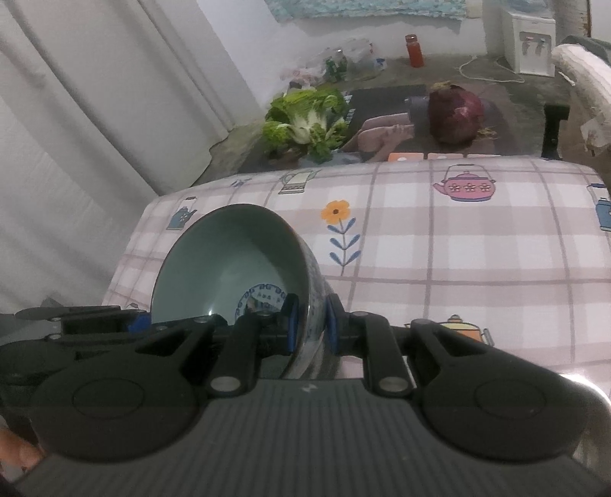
Weighing pixel (223, 226) against pixel (136, 181) for camera distance, the nearer is pixel (223, 226).
The distance between the lens and pixel (391, 51) is 148.3 centimetres.
The distance from the camera to pixel (175, 84) minus the distance to pixel (419, 234) comes out to 102.6 centimetres.
From where the picture was taken, pixel (415, 462) is about 3.3 centimetres away.
